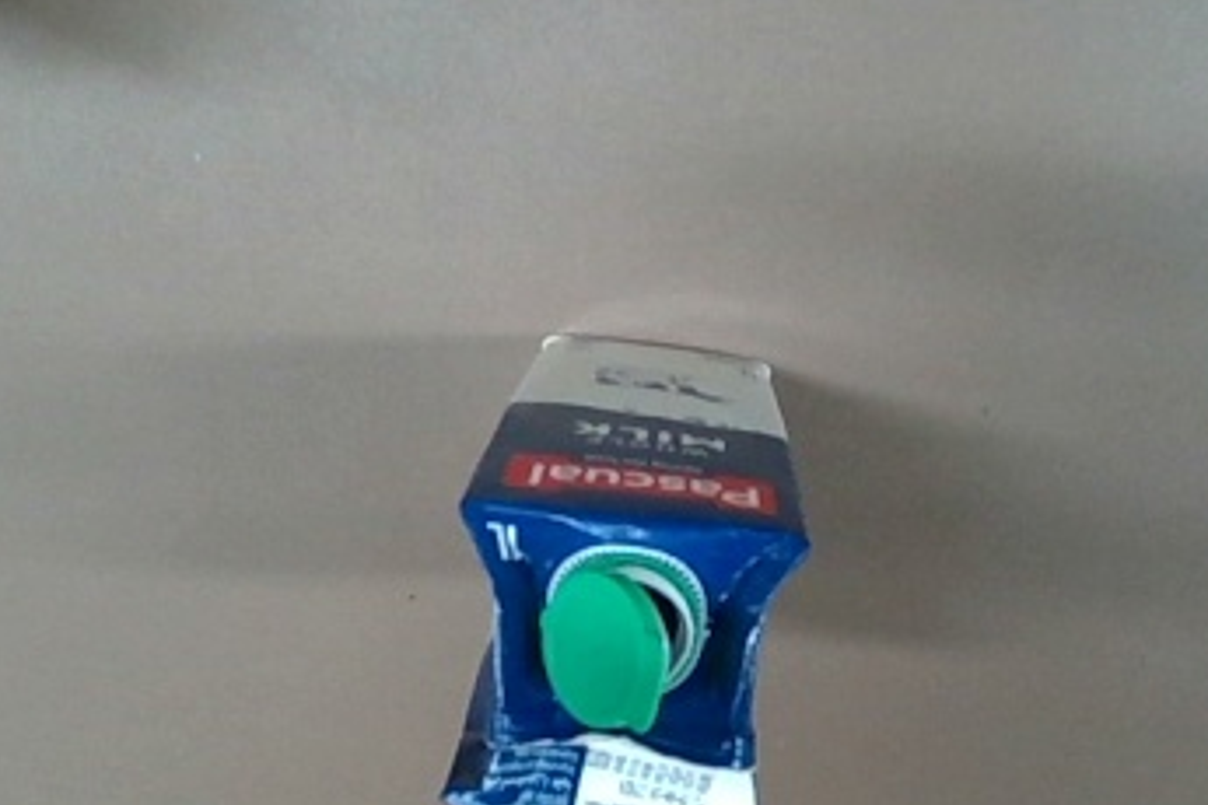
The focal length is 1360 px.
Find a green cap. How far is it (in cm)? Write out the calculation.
Pixel: (611, 656)
Opposite edges: (597, 569), (619, 729)
Span in pixels = sqrt((619 - 597)^2 + (729 - 569)^2) = 162 px
Actual span ≈ 3.1 cm
Depth = focal length * actual span / span in pixels = 1360 * 3.1 / 162 = 26.0 cm
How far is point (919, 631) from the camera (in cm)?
48.0
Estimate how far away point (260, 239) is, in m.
0.440
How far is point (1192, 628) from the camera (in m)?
0.478
